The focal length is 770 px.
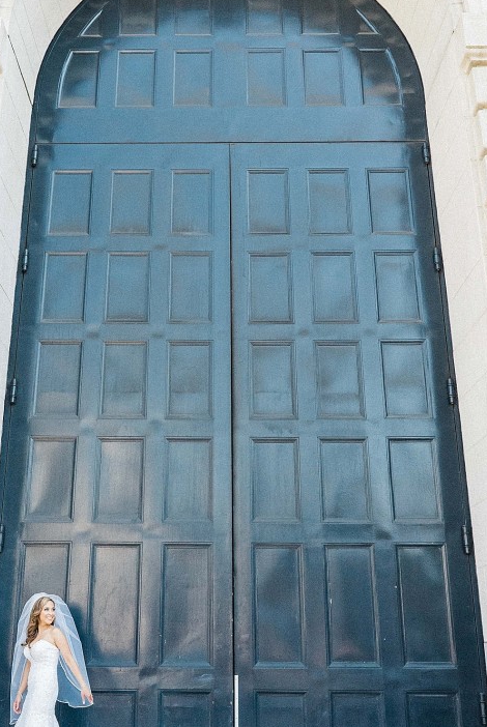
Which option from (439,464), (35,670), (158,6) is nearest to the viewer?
(35,670)

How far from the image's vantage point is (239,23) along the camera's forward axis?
8.42 m

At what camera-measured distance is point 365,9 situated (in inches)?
337

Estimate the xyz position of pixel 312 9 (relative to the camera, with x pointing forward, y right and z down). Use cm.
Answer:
(857, 77, -395)

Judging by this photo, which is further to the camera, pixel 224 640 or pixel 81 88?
pixel 81 88

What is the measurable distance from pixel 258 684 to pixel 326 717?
0.59 meters

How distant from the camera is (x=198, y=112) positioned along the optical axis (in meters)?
7.99

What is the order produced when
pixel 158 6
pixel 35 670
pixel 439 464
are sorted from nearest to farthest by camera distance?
pixel 35 670, pixel 439 464, pixel 158 6

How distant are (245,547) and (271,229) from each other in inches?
120

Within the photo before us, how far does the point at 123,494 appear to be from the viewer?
6753 mm

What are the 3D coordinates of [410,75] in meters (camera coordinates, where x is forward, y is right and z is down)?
(8.24, 1.78, -3.07)

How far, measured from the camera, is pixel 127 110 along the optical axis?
7970 mm

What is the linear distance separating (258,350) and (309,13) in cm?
405

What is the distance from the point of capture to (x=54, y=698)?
5.83 m

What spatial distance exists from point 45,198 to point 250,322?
2437mm

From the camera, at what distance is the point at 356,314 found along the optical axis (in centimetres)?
735

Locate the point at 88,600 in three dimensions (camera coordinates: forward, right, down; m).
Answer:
(6.46, -1.30, 1.98)

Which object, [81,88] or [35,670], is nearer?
[35,670]

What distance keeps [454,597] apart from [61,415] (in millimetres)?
3723

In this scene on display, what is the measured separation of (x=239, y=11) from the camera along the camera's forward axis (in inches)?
334

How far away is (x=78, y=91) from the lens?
26.4 feet

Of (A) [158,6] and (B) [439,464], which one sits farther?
(A) [158,6]

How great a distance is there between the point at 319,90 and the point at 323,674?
5.69m
